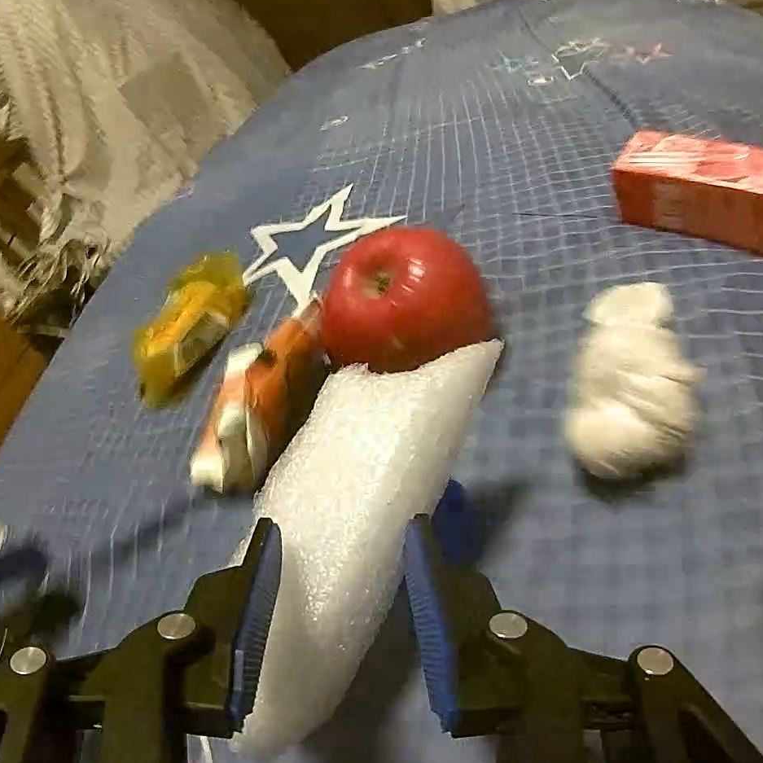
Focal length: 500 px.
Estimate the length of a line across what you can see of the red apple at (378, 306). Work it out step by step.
True size ≈ 6.7 cm
Edges: (321, 329), (476, 268)
Apparent size = √((476 − 321)² + (329 − 268)²) = 167 px
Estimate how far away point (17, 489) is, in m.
0.356
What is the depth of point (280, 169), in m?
0.518
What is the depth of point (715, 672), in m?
0.103
